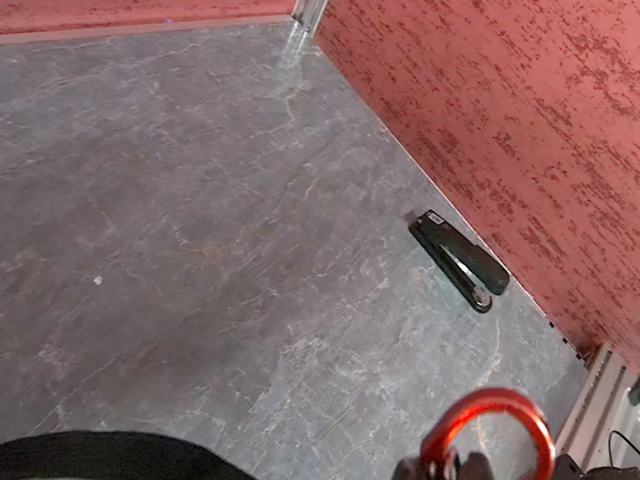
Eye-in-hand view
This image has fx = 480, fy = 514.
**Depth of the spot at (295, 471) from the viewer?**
46.1 cm.

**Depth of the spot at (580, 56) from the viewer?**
56.1 cm.

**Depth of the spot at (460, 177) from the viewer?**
77.1 cm.

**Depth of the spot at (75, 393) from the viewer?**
44.5 cm.

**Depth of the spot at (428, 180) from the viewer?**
74.0 cm.

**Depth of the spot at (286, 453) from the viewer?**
46.6 cm.

